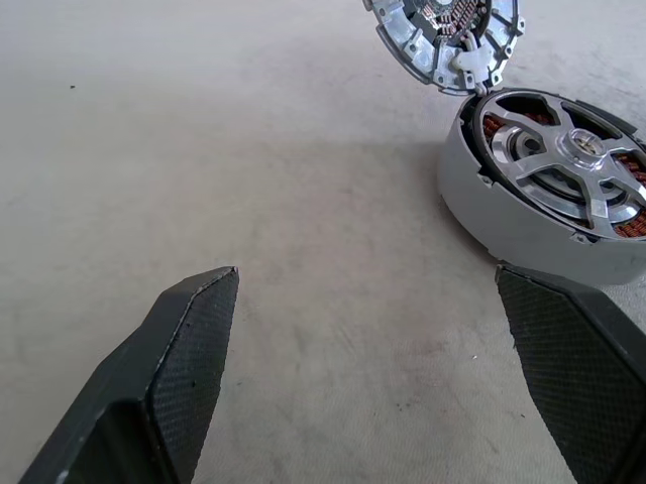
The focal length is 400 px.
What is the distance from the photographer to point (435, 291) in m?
0.117

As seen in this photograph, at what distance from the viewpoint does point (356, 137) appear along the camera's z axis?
15.6 cm

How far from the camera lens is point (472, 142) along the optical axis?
0.418 ft

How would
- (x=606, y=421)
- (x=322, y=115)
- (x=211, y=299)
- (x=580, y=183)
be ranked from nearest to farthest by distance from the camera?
(x=606, y=421)
(x=211, y=299)
(x=580, y=183)
(x=322, y=115)

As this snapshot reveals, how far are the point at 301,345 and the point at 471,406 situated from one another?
1.71 inches

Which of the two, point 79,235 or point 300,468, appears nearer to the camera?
point 300,468

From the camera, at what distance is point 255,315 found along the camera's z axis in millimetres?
100

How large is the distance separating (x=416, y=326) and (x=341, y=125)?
0.291 ft

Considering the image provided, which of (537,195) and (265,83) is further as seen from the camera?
(265,83)

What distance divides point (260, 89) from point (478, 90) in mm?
87

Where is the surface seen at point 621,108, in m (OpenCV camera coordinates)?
(0.158, -0.072, 0.207)

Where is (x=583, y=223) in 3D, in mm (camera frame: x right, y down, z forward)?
(77, -6, 115)

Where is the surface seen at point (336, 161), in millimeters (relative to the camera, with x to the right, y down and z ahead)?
(5, -30, 146)

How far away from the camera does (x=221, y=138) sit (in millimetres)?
146

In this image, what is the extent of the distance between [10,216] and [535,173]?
157mm

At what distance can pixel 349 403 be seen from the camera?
92mm

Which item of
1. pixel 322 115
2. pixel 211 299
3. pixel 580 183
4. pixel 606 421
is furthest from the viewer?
pixel 322 115

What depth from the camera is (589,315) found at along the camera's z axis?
0.066 meters

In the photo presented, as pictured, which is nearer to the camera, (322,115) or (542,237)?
(542,237)

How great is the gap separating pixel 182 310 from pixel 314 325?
39 millimetres

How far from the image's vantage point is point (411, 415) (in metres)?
0.092

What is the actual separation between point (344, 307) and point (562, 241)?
2.52 inches

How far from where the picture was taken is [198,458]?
0.074m
